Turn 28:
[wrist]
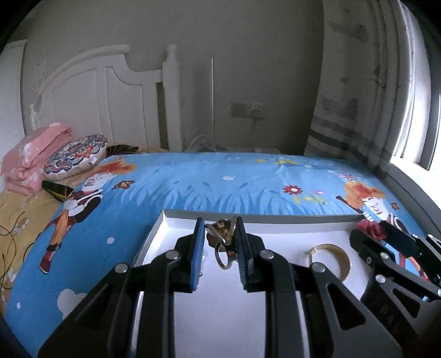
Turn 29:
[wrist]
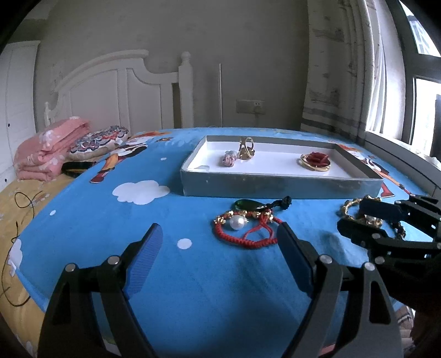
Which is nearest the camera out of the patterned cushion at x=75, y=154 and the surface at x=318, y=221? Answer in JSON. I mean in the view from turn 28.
{"estimate": "surface at x=318, y=221"}
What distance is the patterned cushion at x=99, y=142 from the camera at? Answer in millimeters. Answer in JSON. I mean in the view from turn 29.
{"estimate_mm": 629}
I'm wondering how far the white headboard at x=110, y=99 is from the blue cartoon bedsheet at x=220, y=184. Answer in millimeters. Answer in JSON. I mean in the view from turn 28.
{"estimate_mm": 894}
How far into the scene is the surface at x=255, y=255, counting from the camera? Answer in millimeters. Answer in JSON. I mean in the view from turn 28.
{"estimate_mm": 75}
